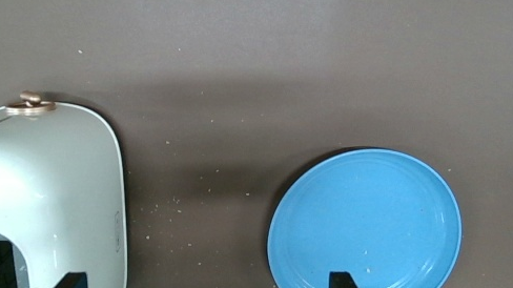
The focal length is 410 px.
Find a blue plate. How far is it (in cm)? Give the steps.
Location: (363, 228)
Opposite edges: (268, 239), (462, 230)
Apparent size = sqrt((462 - 268)^2 + (239 - 230)^2) = 194 px
Physical size ≈ 20.0 cm
Distance from the camera = focal length * physical size / apparent size = 410 * 20.0 / 194 = 42.3 cm
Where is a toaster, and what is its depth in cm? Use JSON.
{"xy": [33, 185], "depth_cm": 25.2}
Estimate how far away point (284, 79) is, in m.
0.398
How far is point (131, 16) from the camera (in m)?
0.380
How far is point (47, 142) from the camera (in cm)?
28.6
